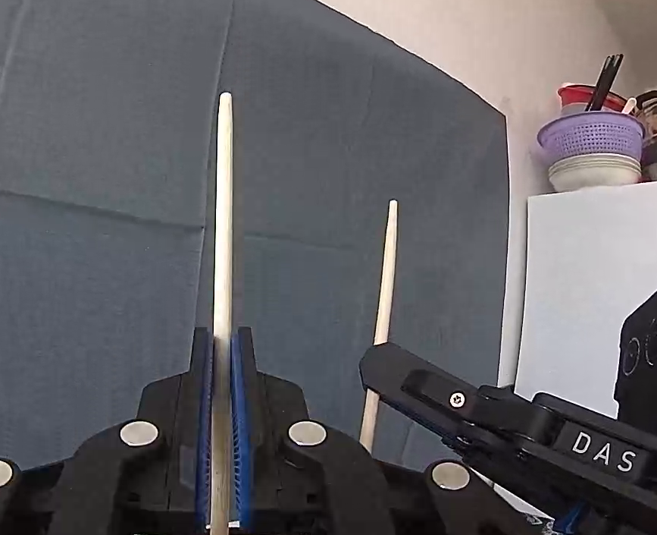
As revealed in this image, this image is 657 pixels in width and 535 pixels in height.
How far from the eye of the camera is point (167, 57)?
390mm

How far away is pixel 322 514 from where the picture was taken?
0.069 metres

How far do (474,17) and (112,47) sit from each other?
710mm

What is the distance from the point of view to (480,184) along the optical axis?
0.752 meters

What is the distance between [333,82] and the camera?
52.9 cm

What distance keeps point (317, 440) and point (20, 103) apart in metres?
0.368

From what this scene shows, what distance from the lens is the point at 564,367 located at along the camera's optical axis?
0.773 meters

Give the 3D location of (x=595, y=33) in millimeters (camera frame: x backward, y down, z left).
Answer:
(-1447, -843, -1107)

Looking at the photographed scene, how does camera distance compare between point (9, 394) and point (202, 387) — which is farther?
point (9, 394)

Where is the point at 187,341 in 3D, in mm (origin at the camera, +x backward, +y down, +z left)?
(-408, 69, 126)

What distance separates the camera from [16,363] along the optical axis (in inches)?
12.05

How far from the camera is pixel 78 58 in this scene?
0.333 meters

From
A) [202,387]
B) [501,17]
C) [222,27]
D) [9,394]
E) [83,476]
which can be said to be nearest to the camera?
[83,476]

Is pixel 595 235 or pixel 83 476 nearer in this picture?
pixel 83 476

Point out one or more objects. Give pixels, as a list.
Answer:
- pale wooden chopstick (223, 218)
- white fridge (621, 279)

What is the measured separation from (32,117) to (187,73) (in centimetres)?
15.7

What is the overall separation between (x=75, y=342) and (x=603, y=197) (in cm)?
84.3

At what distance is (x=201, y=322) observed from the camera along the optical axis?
1.368ft
